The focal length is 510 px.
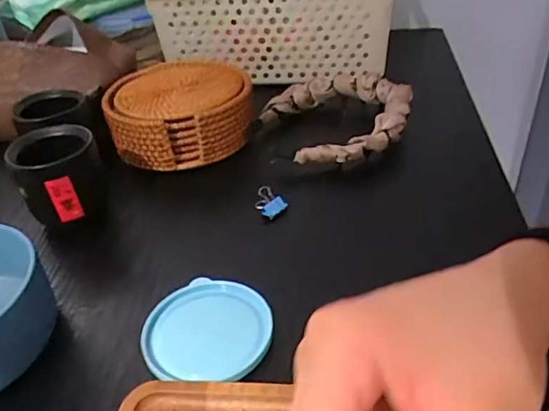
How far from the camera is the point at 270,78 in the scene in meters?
0.629

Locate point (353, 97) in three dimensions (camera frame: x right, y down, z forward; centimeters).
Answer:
(8.8, -12.0, 56.9)

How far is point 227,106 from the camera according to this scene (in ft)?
1.575

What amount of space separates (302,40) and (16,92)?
0.312 metres

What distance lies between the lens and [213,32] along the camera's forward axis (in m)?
0.598

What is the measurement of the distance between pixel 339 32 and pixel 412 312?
1.553 ft

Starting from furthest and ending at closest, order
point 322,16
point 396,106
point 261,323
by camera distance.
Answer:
point 322,16, point 396,106, point 261,323

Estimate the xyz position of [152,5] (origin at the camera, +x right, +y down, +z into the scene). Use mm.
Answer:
(-141, -232, 596)

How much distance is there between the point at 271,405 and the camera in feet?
0.897

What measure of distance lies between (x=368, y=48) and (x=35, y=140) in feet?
1.203

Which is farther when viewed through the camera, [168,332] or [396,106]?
[396,106]

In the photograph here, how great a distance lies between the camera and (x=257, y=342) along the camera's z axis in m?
0.323

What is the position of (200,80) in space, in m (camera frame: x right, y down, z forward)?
(-0.075, -0.126, 0.519)

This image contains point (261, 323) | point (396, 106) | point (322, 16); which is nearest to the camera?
point (261, 323)

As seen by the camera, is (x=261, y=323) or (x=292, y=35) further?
(x=292, y=35)

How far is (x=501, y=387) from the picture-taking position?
0.153 m

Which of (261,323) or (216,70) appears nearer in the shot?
(261,323)

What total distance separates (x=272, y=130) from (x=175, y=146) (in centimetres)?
11.2

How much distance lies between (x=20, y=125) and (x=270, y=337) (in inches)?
12.31

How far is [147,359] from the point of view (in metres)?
0.319

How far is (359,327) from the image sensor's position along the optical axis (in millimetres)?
158

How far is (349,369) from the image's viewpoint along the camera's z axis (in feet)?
0.481

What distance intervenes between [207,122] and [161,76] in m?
0.109
